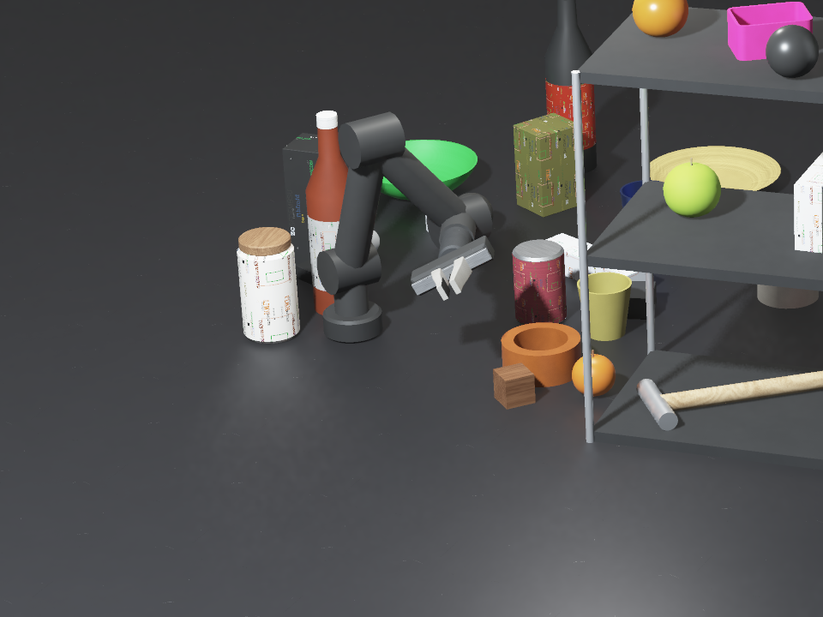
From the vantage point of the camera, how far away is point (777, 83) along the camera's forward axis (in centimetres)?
437.6

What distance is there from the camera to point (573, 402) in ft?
15.69

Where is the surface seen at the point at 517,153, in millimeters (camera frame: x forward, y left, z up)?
(5390, -163, 238)

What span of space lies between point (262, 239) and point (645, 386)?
618 millimetres

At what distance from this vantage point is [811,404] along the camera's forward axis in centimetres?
470.2

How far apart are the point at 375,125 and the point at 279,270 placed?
292mm

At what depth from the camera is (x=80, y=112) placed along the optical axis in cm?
590.8

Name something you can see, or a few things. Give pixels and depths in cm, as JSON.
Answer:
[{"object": "jar", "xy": [267, 285], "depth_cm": 496.9}, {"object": "block", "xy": [513, 386], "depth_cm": 476.4}]

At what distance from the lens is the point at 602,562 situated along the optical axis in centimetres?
436.1

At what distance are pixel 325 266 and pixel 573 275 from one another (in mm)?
403

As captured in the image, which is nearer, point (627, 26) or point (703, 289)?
point (627, 26)

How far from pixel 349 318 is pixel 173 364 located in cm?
25.9

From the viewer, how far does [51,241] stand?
5.40 meters

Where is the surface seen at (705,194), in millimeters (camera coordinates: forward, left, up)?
(4616, -389, 150)

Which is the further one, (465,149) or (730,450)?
(465,149)

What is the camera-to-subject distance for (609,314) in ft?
16.18

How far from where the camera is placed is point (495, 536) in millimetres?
4439

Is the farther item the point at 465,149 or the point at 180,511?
the point at 465,149
